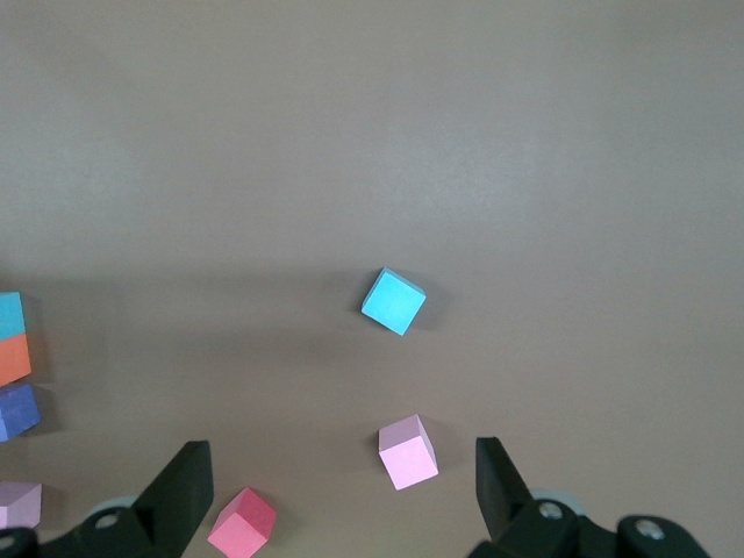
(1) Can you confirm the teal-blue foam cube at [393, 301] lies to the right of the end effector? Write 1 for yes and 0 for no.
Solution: 1
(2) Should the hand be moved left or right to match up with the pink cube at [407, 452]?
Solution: right
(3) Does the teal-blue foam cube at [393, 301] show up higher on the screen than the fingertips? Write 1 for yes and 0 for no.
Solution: 1
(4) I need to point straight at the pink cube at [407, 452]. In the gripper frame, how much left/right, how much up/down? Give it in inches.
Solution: right: 2.2 and down: 8.2
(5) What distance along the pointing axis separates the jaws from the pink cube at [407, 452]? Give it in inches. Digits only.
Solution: 15.5
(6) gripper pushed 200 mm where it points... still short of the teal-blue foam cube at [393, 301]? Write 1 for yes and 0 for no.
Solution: 1
